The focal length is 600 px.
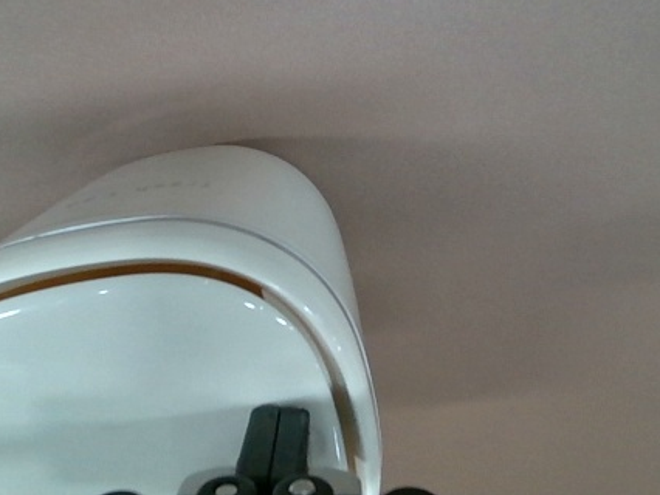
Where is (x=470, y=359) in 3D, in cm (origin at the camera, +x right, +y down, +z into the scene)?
(7.3, 5.8, 31.4)

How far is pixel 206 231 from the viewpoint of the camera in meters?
0.16

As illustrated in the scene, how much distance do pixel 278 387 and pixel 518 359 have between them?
0.19 metres

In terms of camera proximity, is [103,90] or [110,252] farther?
[103,90]

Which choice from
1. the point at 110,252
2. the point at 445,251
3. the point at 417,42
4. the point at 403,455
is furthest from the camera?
the point at 403,455

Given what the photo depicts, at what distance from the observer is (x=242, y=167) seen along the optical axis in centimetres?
23.1

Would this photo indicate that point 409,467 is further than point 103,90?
Yes

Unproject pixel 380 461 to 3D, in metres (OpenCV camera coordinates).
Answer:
(0.015, 0.062, 0.176)

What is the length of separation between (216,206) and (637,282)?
0.23 meters

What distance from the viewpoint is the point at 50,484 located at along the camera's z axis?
0.555ft

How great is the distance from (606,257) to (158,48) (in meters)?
0.23

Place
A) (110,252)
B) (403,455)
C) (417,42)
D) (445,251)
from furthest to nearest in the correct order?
(403,455) → (445,251) → (417,42) → (110,252)

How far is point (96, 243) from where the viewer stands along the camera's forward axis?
150mm

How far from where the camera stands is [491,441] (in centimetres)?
33.4

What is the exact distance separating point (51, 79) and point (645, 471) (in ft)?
1.22

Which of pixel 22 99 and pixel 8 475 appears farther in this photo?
pixel 22 99

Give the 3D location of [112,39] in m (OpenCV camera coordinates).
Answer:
(-0.093, -0.090, 0.251)

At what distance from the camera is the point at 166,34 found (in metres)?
0.25

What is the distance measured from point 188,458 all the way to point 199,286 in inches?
2.07

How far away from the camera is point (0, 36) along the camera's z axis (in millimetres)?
249

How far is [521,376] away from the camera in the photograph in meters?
0.32

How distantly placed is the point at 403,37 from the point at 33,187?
0.18m

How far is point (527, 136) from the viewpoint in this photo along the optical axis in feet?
0.88
